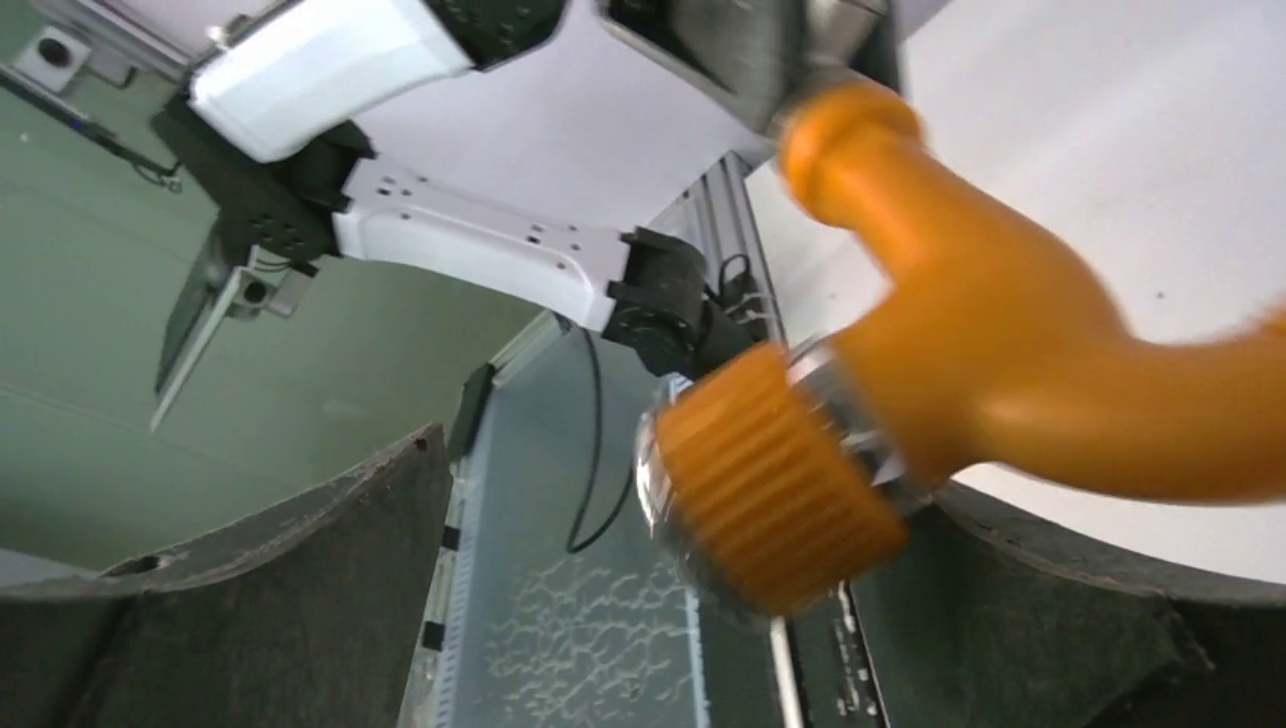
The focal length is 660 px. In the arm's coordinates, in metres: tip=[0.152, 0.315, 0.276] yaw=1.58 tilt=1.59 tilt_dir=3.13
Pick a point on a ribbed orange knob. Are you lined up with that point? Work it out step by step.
Ribbed orange knob: at (787, 519)
Going straight down, the gripper lands at: (1093, 670)
Error right in the picture ~ 0.049 m (measured in the arm's xy plane; from this camera angle, the point appears left of the landing spot)
Error up in the picture ~ -0.046 m (measured in the arm's xy plane; from this camera angle, the point appears above the landing spot)
Picture right, in the arm's axes = (cos(yaw), sin(yaw)) = (cos(1.58), sin(1.58)) = (-0.009, 1.000)
Picture up, in the arm's axes = (-sin(yaw), cos(yaw)) = (-1.000, -0.009)
Move = error right * picture right + error up * picture up = 0.049 * (-0.009, 1.000) + (-0.046) * (-1.000, -0.009) = (0.046, 0.049) m
New position = tip + move = (0.152, 0.315) + (0.046, 0.049) = (0.198, 0.364) m
Distance to move = sqrt(0.046**2 + 0.049**2) = 0.067 m
Lined up (within 0.02 m)? 0.067 >= 0.02, so no
